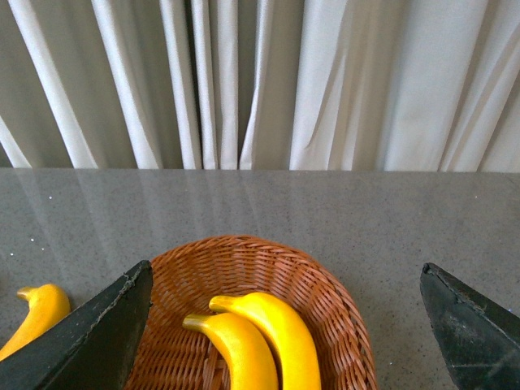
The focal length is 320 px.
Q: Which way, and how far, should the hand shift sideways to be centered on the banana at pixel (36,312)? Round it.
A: About 9 inches to the left.
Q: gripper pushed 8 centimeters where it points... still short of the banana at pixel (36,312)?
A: yep
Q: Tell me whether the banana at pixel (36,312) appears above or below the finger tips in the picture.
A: In the picture, the banana at pixel (36,312) is below the finger tips.
